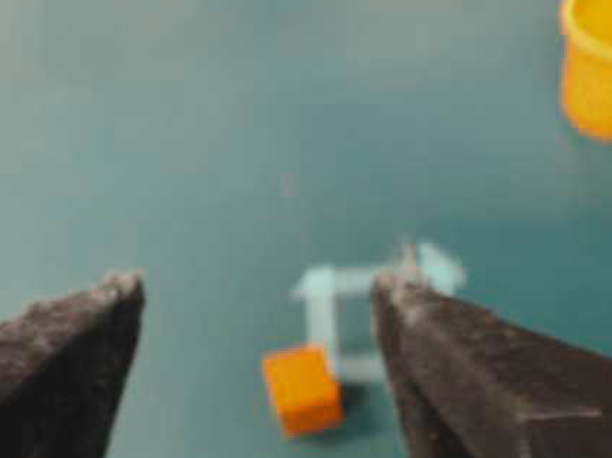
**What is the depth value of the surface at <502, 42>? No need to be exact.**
51 cm

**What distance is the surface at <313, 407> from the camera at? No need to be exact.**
37 cm

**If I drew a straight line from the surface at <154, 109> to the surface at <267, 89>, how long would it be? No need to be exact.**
6 cm

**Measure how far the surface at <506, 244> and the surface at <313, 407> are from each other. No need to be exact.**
13 cm

